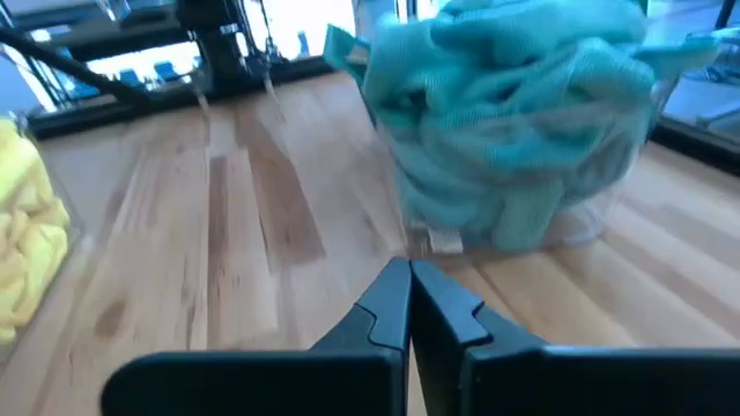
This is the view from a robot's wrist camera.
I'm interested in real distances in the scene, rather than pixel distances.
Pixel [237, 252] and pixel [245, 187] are 100 millimetres apart.
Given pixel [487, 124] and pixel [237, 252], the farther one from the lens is pixel [237, 252].
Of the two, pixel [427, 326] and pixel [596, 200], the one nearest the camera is pixel [427, 326].
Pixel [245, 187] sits 382 millimetres from the camera.
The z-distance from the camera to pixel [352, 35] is 339 millimetres.
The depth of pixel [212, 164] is 435 millimetres.
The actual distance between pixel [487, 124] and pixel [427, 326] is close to 165 millimetres.
